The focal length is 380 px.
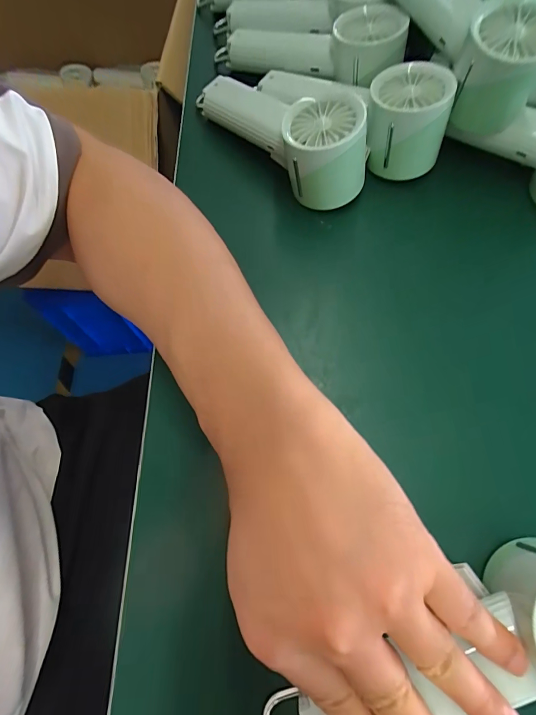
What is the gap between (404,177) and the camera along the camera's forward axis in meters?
0.327

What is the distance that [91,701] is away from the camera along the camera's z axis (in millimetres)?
425

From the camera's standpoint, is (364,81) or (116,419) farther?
(116,419)

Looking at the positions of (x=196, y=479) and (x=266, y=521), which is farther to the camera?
(x=196, y=479)

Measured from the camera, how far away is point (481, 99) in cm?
27.4

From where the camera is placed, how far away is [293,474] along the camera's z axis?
16.3 cm

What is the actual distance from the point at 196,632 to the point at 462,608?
0.622 feet

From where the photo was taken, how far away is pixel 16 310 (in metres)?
0.811

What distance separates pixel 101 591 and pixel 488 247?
1.888ft

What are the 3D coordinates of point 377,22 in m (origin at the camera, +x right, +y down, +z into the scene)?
(0.093, -0.284, 0.319)

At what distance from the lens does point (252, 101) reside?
0.343 metres

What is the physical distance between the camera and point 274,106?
0.336 m

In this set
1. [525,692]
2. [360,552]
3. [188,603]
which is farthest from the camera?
[188,603]

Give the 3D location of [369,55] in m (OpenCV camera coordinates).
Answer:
(0.083, -0.248, 0.309)

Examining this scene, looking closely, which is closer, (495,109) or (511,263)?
(495,109)

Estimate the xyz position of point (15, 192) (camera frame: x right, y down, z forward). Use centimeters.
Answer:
(-15.0, -9.8, 22.3)

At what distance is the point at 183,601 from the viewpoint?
0.268 m

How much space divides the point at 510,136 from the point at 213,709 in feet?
1.553

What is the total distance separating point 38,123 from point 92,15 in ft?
1.624

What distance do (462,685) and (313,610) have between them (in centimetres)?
7.8

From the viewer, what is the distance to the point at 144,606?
0.862ft

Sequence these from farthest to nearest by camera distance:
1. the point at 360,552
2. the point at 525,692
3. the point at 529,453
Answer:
the point at 529,453, the point at 525,692, the point at 360,552

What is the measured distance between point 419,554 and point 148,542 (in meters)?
0.198
